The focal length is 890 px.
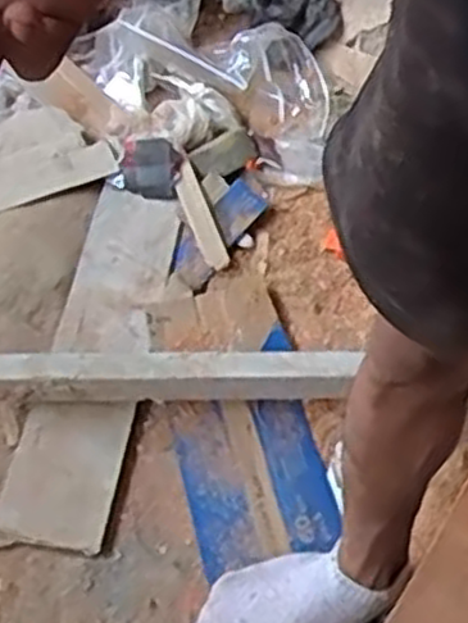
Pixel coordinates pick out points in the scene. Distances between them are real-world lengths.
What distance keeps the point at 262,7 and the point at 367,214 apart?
1.031 meters

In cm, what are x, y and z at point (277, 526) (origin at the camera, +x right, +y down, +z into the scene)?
(5.1, 24.7, 107.3)

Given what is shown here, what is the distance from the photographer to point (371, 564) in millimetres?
945

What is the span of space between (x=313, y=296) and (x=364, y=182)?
0.678m

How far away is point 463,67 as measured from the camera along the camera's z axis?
0.474m

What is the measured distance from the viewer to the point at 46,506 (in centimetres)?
103.3

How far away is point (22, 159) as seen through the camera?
134.0 cm

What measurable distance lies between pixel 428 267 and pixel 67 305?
70.4cm

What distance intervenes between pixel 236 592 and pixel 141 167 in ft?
2.096

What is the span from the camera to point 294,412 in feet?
3.806

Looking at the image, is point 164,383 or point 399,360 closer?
point 399,360

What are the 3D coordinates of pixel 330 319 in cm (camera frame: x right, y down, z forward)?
(13.6, 0.9, 126.4)

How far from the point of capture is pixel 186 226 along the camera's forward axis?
1310 mm

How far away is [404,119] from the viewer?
1.749 ft

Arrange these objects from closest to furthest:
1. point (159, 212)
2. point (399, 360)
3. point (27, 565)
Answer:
point (399, 360), point (27, 565), point (159, 212)

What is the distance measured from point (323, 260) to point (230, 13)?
57.0 cm

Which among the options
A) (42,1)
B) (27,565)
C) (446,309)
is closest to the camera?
(42,1)

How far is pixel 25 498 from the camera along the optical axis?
103.2 centimetres

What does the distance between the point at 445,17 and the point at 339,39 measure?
111.9cm

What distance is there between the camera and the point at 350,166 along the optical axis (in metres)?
0.644

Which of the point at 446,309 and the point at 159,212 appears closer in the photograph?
the point at 446,309

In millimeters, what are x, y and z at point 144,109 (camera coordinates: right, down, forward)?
(-146, -331, 1428)
